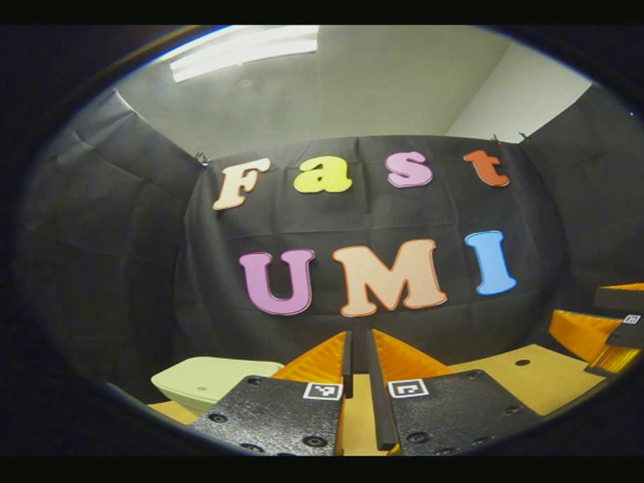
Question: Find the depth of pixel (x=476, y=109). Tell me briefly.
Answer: The camera is 145.9 cm from pixel (x=476, y=109).

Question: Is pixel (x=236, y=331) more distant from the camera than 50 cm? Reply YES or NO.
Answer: YES.

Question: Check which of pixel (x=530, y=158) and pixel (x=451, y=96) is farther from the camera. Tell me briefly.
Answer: It's pixel (x=451, y=96).

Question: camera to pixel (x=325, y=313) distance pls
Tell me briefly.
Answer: 72.2 cm or so.

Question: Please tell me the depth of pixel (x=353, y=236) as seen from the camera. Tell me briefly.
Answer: The camera is 78.2 cm from pixel (x=353, y=236).

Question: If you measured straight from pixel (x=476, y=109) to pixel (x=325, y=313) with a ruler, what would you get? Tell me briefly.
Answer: Around 247.6 cm.

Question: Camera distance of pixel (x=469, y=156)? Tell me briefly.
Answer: 77.9 cm, roughly.

